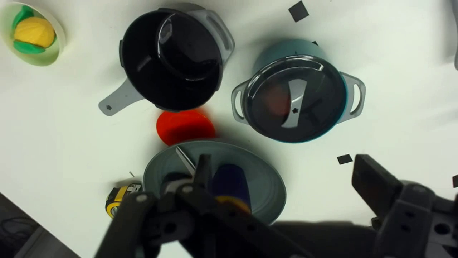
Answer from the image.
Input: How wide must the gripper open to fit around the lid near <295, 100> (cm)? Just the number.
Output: 11.4
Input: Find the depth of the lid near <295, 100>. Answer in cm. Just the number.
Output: 28.6
